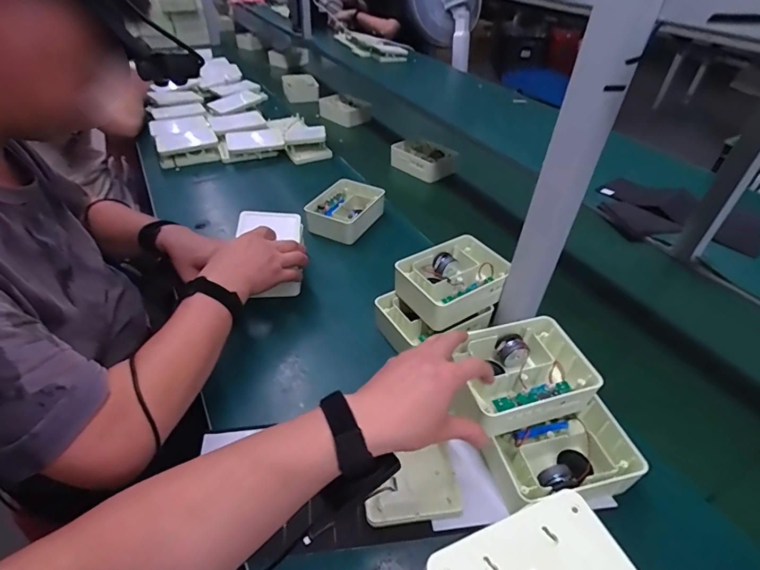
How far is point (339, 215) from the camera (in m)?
0.792
